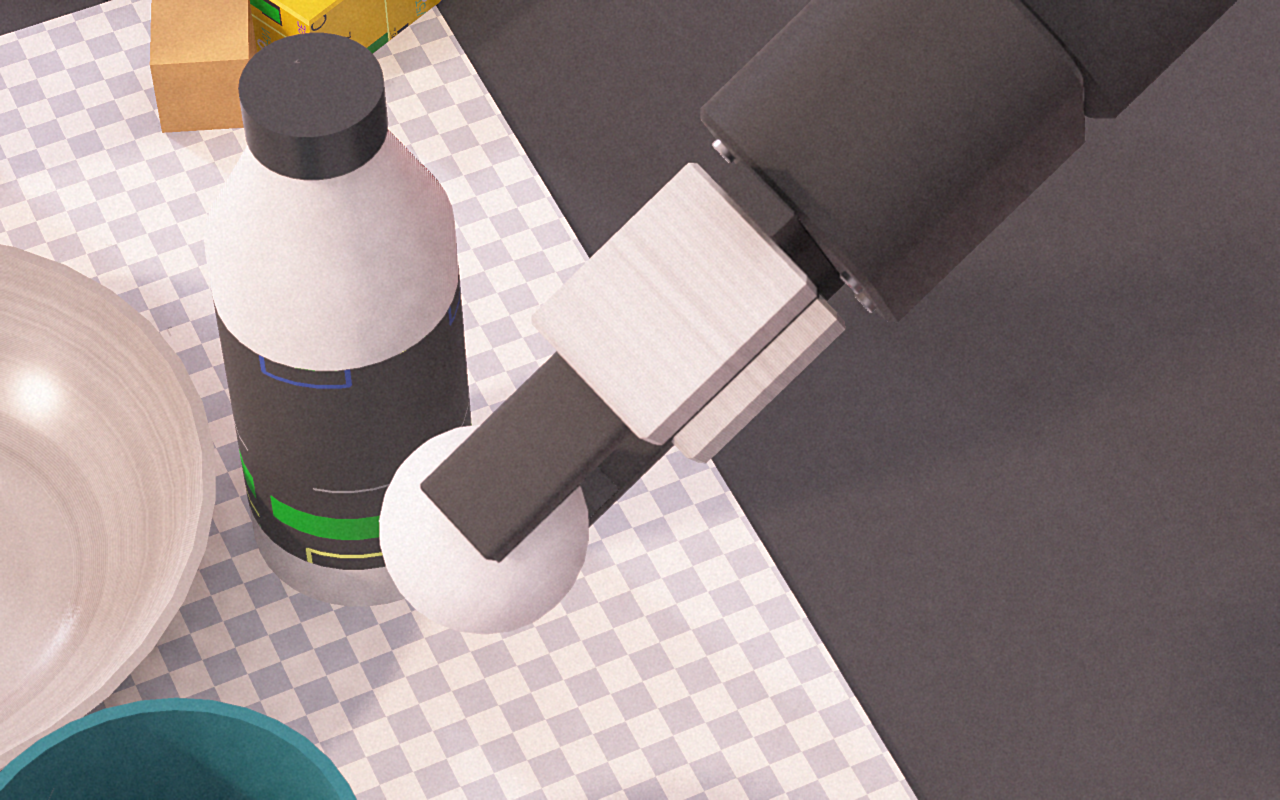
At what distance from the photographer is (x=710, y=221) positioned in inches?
22.25

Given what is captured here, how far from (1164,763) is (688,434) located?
17.0 centimetres

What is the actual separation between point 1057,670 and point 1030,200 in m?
0.148

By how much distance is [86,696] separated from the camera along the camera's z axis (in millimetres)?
712

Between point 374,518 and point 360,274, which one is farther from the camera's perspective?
point 374,518

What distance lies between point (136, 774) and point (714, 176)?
0.259 meters

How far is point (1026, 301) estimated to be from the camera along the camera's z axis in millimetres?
819

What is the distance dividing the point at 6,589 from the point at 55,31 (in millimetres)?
191

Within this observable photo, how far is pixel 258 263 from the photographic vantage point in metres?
0.676

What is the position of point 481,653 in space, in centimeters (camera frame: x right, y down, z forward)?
(-3.7, 5.9, 75.0)

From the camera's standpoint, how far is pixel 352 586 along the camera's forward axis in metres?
0.752

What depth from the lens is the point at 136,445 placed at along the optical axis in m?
0.765

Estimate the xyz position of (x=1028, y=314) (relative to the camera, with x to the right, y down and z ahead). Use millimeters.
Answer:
(99, -22, 816)

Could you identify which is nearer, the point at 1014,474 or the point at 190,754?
the point at 190,754

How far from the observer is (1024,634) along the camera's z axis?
0.754 metres

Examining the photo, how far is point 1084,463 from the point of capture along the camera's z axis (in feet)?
2.579

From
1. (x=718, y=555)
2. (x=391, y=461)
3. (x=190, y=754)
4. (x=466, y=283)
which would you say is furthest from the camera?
(x=466, y=283)
